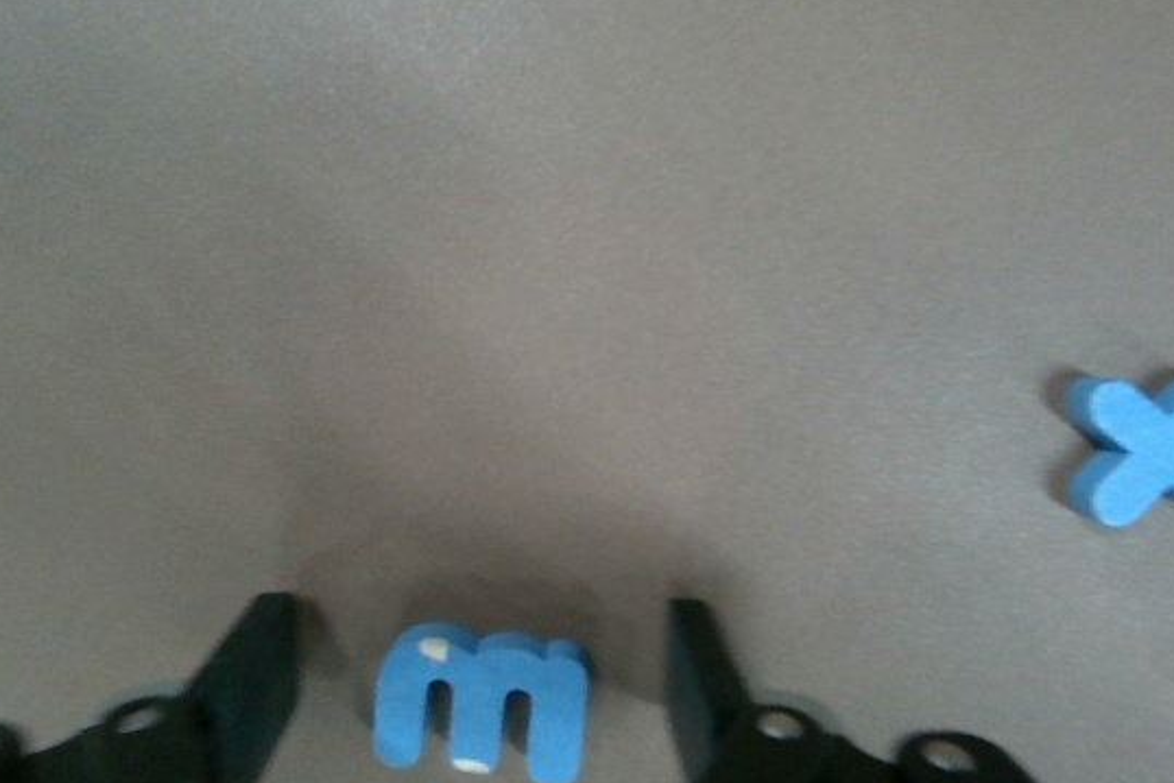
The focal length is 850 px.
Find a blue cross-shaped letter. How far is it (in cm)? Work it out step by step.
Position in the image: (1161, 439)
Endpoints: (1144, 395), (1144, 513)
Span in pixels = 513 - 395 = 118 px
Real span ≈ 1.9 cm
Distance = focal length × real span / span in pixels = 850 × 1.9 / 118 = 13.7 cm
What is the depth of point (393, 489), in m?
0.15
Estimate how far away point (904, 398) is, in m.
0.14
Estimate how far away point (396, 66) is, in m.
0.15
